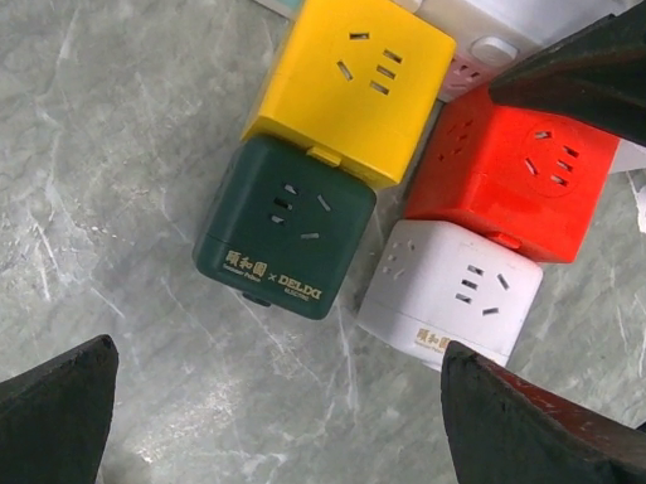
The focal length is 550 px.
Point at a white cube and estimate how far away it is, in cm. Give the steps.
Pixel: (455, 290)
Edges: (377, 267), (521, 329)
Size in the image = √((521 − 377)² + (329 − 267)²) = 157 px
True size ≈ 6.9 cm
Depth = focal length × true size ÷ size in the image = 550 × 6.9 ÷ 157 = 24.2 cm
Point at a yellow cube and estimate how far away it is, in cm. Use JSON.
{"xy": [350, 78], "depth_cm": 19.4}
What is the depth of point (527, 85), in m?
0.189
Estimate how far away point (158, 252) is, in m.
0.255
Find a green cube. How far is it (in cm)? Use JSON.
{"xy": [285, 226], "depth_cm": 20.5}
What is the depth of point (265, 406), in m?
0.280
